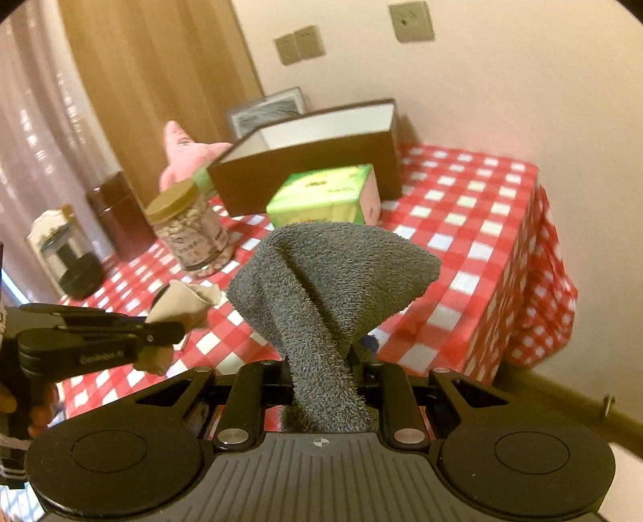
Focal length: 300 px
Seen from the camera, the point at (383, 197) lies at a depth of 46.9 cm.
Seen from the camera, the point at (486, 184) lies at a depth of 42.8 cm.
Seen from the camera, the point at (362, 304) lies at a depth of 13.0 cm.
